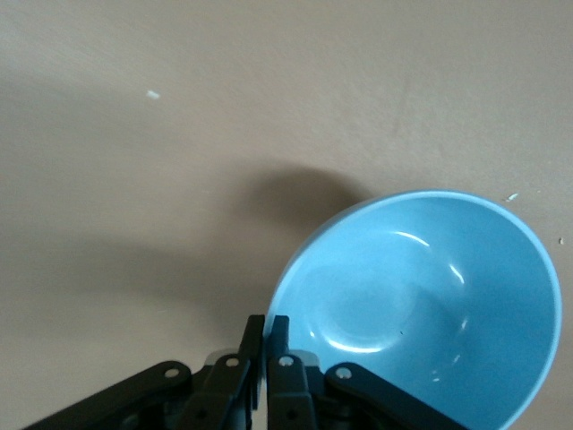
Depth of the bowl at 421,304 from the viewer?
~19.2 centimeters.
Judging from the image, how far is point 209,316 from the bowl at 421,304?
~12.4 centimeters.
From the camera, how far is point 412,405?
~9.7 centimeters.
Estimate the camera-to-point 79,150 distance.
~17.6 centimeters.
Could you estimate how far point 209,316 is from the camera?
~21.1 centimeters.
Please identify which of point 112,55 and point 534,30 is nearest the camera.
Point 112,55.
